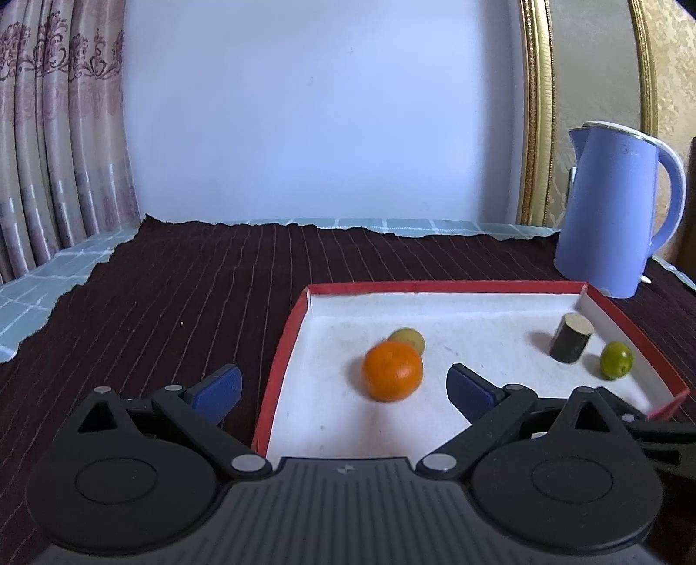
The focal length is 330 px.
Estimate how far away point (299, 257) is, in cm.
44.9
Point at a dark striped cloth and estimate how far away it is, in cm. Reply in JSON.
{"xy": [189, 299], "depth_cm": 34.9}
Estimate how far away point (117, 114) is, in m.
0.803
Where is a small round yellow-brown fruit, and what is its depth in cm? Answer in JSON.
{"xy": [407, 336], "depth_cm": 24.4}
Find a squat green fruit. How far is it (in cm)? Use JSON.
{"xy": [617, 356], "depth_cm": 19.6}
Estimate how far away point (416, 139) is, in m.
0.742
